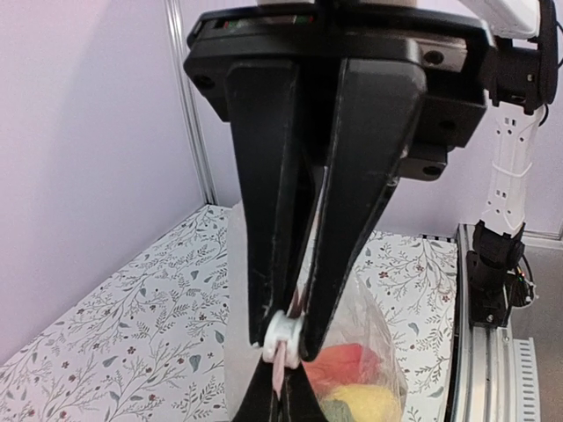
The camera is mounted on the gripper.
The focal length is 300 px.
Tell me the distance between the zipper at pixel (281, 368) and the spot at (179, 251). Use cm.

66.5

Tell me the distance between the spot at (128, 76) and the spot at (105, 143). Use cm.

18.1

Tell me the distance between the spot at (338, 281) and the spot at (296, 82). Use cm.

5.2

Tell me the distance between the spot at (508, 304) and the spot at (156, 228). Use cm.

82.8

Give me the depth of the zipper at pixel (281, 368). Use cm.

7.5

depth of the spot at (296, 82)
Use cm.

7.3

What depth does the camera see the spot at (128, 76) at? Use cm.

62.7

